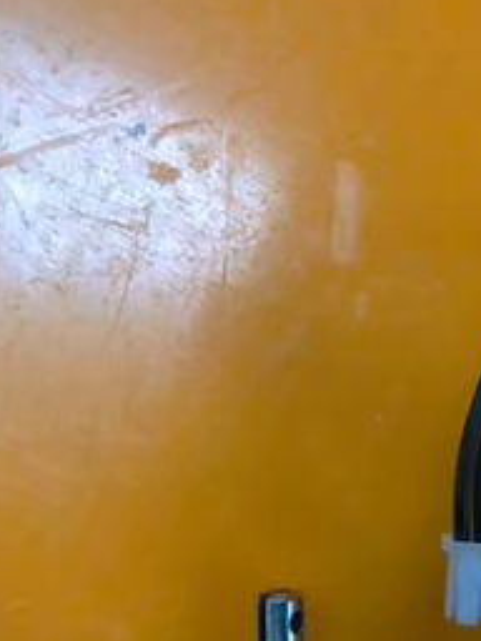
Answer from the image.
### Is the separation between pixel (43, 539) and the camera under 22 cm?
yes

### Quick one: depth of pixel (166, 344)? A rough figure will do.
12 cm

### Find the real distance, not the image one, between pixel (154, 469) and pixel (402, 564). A rough figure will do.
3 cm

### How far apart are pixel (166, 344) and pixel (73, 507) in real space, point to point? A rough figure will do.
2 cm

### Distance of pixel (154, 469) from the lens? A rough figure will do.
12 cm

### How far from the camera would you say pixel (402, 564) is? A rough figure will do.
12 cm

### Now find how far pixel (51, 41) is from pixel (43, 539). A rough figure will do.
6 cm

### Guess how far pixel (146, 234) is from the lens. A rough figure will do.
12 cm

